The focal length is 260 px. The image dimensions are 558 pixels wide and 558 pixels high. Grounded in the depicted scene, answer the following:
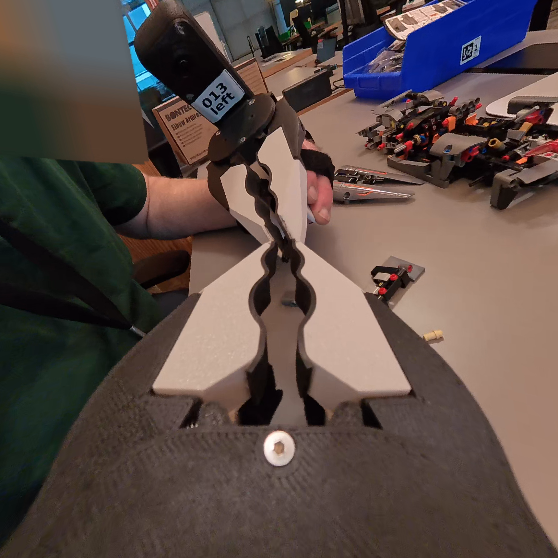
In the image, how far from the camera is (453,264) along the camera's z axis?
21.3cm

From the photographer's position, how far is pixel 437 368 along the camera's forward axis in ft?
0.229

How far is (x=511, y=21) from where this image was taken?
449 millimetres

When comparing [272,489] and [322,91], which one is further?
[322,91]

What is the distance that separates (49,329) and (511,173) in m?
0.389

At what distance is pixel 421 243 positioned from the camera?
24.0 cm

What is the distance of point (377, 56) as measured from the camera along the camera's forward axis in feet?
1.836

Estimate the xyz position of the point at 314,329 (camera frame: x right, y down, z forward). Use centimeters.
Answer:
(1.1, 1.5, 8.1)

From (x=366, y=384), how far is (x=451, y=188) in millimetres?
293

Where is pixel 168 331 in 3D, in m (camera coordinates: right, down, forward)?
(-0.033, 0.016, 0.080)

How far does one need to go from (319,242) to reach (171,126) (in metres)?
0.565

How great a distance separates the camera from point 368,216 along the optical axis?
295mm

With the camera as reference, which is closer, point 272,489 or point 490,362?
point 272,489

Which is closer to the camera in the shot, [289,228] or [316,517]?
[316,517]

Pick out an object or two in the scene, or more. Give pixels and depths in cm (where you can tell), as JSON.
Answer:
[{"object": "grey plate", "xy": [416, 272], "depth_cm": 21.9}, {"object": "part-built lego car", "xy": [476, 148], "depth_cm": 25.0}, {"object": "tan peg", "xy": [433, 335]}]

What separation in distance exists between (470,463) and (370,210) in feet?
0.935

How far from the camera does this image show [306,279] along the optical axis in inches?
3.99

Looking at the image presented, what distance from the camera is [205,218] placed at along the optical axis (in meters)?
0.378
